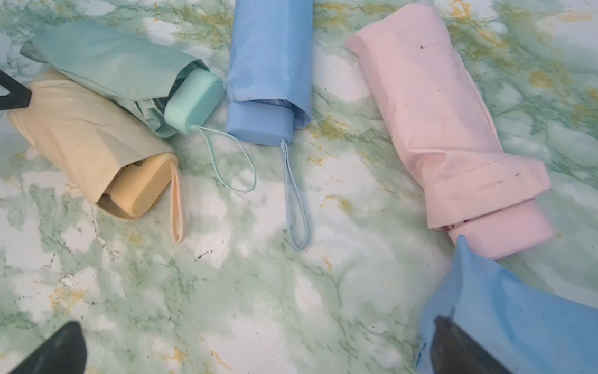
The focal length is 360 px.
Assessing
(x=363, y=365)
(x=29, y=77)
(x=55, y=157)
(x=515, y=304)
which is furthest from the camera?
(x=29, y=77)

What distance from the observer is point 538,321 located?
202mm

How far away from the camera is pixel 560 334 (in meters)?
0.199

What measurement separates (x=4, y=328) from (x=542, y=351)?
13.30 inches

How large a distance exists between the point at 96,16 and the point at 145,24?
2.56 inches

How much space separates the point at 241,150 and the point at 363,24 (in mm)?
159

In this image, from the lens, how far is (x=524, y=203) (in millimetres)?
233

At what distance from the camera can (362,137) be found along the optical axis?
28.9 cm

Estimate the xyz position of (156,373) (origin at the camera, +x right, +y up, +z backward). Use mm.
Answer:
(-96, -114, -240)

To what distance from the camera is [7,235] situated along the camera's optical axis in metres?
0.272

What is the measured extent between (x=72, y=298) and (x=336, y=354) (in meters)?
0.193

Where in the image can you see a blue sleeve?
(572, 351)

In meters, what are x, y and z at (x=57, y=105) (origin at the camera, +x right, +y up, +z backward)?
(-0.202, 0.063, -0.266)

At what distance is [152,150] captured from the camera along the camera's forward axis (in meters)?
0.263

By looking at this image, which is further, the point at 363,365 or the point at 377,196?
the point at 377,196

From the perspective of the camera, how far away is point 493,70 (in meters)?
0.302

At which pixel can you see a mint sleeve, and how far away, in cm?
(106, 59), 26.6 cm

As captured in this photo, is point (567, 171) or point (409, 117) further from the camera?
point (567, 171)

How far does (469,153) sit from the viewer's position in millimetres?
232
